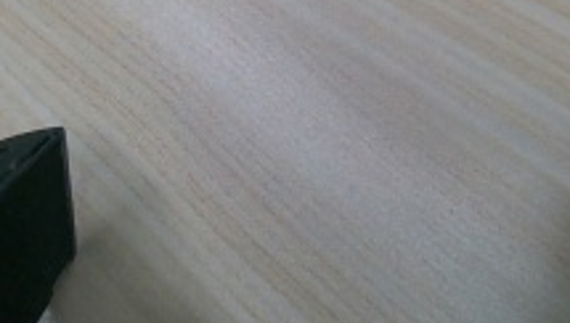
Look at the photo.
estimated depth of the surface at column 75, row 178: 4.1 in.
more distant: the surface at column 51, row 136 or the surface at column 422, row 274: The surface at column 422, row 274.
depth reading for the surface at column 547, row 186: 4.1 in.
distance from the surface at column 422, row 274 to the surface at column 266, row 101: 1.7 in.
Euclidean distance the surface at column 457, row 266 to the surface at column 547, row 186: 0.9 in.
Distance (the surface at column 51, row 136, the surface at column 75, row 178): 1.2 in.
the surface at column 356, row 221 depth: 4.0 in.
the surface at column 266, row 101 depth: 4.4 in.
